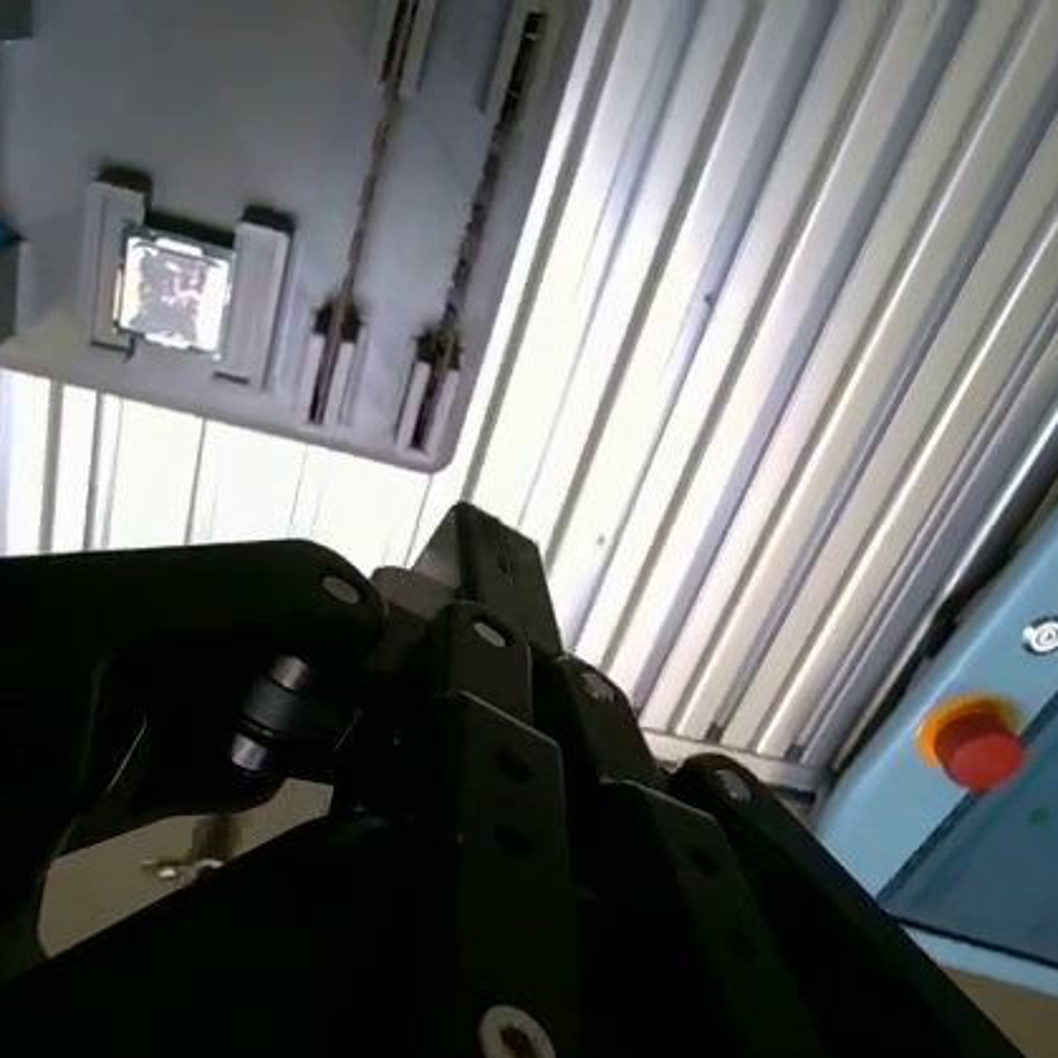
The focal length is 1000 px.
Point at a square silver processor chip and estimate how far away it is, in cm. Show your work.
Location: (172, 289)
Edge pixels: (120, 282), (229, 301)
Span in pixels = sqrt((229 - 120)^2 + (301 - 282)^2) = 111 px
True span ≈ 3.6 cm
Distance = focal length * true span / span in pixels = 1000 * 3.6 / 111 = 32.4 cm
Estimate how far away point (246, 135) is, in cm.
31.3
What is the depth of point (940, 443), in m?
0.371
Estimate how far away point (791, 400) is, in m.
0.365
